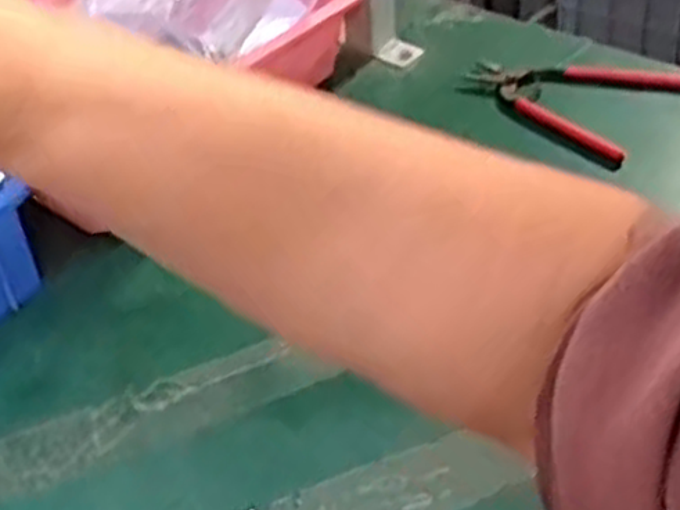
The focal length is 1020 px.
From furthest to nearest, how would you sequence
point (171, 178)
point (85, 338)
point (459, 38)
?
1. point (459, 38)
2. point (85, 338)
3. point (171, 178)

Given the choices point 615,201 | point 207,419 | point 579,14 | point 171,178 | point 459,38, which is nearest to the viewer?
point 171,178

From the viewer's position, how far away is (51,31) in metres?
0.260

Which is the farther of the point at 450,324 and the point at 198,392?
the point at 198,392

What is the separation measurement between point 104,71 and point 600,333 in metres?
0.153

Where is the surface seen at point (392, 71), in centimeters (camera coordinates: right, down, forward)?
(4.1, -14.4, 79.1)

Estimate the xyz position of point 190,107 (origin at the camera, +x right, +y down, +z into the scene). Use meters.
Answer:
(-0.040, -0.039, 0.270)

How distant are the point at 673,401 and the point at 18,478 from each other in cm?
38.5

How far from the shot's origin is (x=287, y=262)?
0.935 feet

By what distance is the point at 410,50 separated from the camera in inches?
31.37

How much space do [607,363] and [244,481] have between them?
28.3cm

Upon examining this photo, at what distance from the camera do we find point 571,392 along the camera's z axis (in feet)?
0.939

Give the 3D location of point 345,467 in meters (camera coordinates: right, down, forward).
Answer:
(0.003, 0.109, 0.527)

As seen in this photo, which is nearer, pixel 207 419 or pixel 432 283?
pixel 432 283

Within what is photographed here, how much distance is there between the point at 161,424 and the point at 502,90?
1.189 feet

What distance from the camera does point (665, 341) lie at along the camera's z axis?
27.5cm

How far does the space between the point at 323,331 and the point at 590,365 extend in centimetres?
7.8

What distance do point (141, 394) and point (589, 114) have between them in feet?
1.214

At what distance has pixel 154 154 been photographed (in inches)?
10.51

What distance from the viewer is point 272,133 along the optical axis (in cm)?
27.9

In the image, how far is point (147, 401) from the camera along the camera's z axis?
56.9cm

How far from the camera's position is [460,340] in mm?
296

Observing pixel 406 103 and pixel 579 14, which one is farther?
pixel 579 14
